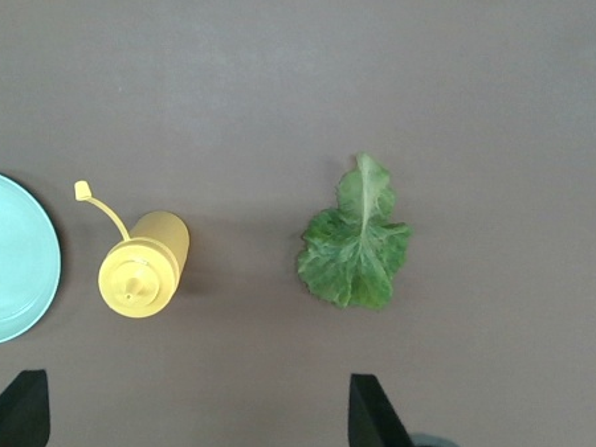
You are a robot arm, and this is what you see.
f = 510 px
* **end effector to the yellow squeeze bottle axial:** 23.2 centimeters
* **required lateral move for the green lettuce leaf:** right
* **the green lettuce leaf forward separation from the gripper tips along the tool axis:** 38.7 centimeters
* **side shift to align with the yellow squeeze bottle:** 6.1 centimeters to the left
